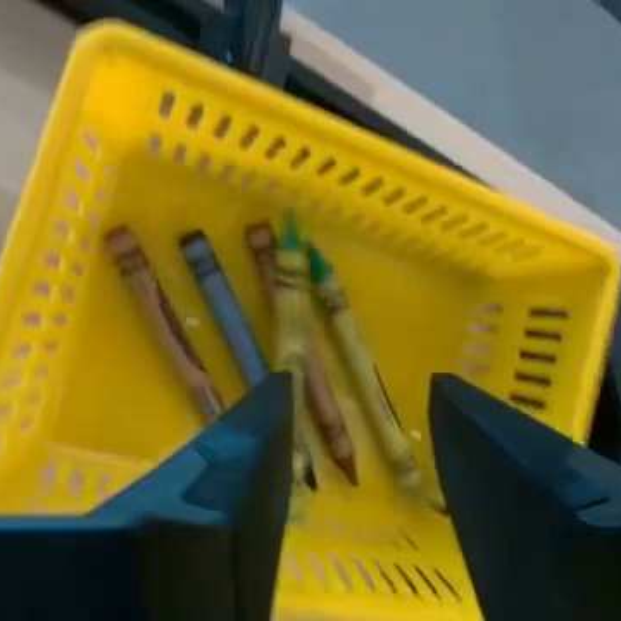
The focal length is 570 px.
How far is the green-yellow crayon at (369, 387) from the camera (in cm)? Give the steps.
Real size: about 9.1 cm
Endpoints: (309, 245), (413, 490)
Apparent size = sqrt((413 - 309)^2 + (490 - 245)^2) = 266 px
Distance = focal length * real size / apparent size = 570 * 9.1 / 266 = 19.5 cm
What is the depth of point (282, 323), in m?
0.177
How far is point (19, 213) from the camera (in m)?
0.110
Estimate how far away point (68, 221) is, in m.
0.129
